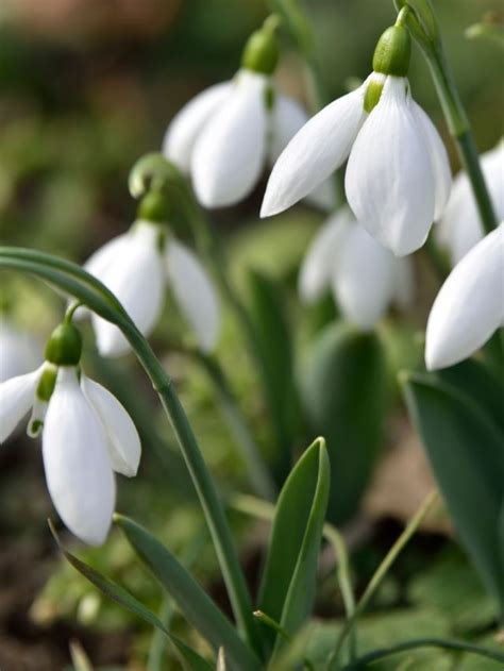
- sensor-to-flower stem at (202, 486) distance (centimeters): 24.1
- sensor-to-snowdrop flower at (373, 154) distance (centimeters): 22.2
- sensor-to-surface at (286, 536) distance (centimeters): 25.3
- sensor-to-green leaf at (297, 542) distance (centimeters): 25.3
- sensor-to-surface at (503, 268) distance (centimeters): 22.6
